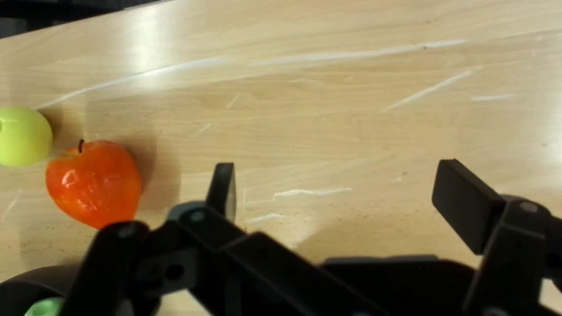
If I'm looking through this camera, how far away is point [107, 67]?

0.355 m.

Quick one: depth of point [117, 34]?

0.341 m.

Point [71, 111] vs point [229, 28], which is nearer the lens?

Point [229, 28].

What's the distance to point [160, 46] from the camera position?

0.335 m.

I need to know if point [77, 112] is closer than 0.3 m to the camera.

No.

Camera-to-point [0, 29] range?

0.398 m.

